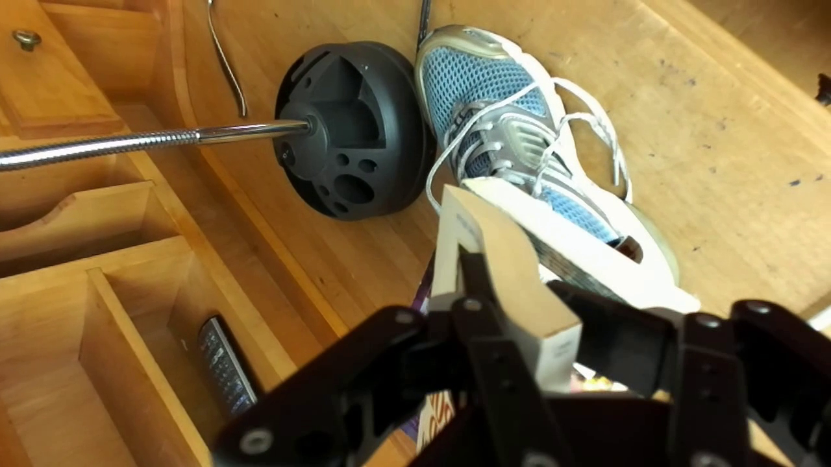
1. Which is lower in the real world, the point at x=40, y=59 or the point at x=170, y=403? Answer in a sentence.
Of the point at x=40, y=59 and the point at x=170, y=403, the point at x=40, y=59 is lower.
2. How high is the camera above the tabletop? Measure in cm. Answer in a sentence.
The lens's height over the tabletop is 36.5 cm.
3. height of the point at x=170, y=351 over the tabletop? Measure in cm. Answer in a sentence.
Measured up from the tabletop, the point at x=170, y=351 is at 17.3 cm.
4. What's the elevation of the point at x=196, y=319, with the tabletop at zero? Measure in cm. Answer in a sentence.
The point at x=196, y=319 is 16.3 cm above the tabletop.
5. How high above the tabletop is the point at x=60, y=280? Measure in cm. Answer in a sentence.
The point at x=60, y=280 is 26.4 cm above the tabletop.
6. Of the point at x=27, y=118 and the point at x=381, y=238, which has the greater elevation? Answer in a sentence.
Of the point at x=27, y=118 and the point at x=381, y=238, the point at x=27, y=118 is higher.
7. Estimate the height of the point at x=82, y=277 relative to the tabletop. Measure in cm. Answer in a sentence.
Relative to the tabletop, the height of the point at x=82, y=277 is 24.9 cm.
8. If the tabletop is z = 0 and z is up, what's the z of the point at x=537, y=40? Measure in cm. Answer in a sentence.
Relative to the tabletop, the height of the point at x=537, y=40 is 0.0 cm.
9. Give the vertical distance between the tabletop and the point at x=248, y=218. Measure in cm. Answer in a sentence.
The point at x=248, y=218 is 1.7 cm above the tabletop.
